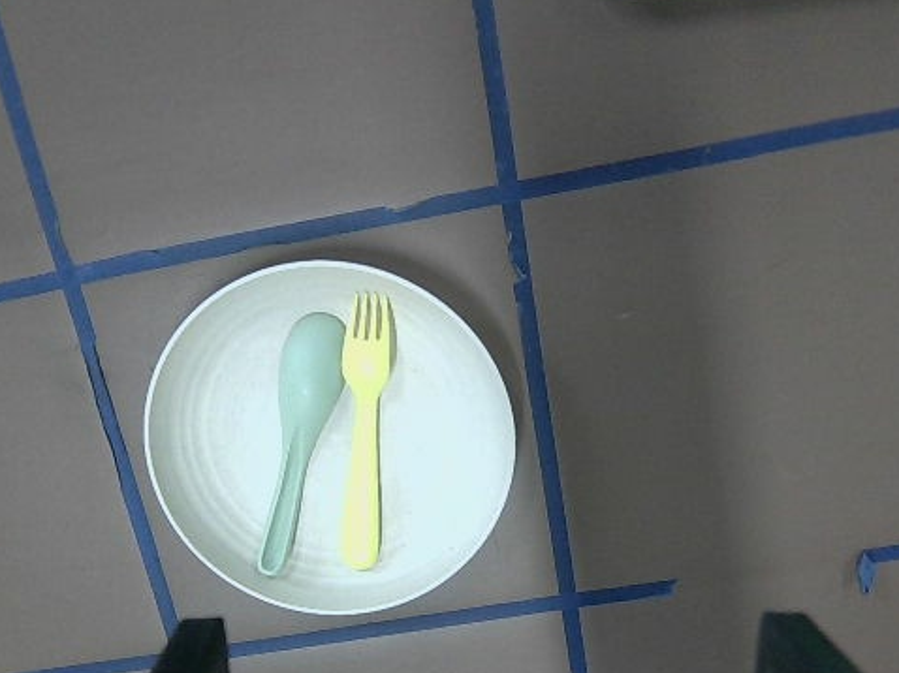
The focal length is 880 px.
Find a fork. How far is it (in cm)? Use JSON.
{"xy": [363, 444], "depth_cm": 48.1}
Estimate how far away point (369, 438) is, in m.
0.48
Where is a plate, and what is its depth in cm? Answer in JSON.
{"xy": [439, 476], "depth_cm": 49.3}
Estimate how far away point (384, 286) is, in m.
0.46
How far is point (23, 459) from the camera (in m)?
0.51
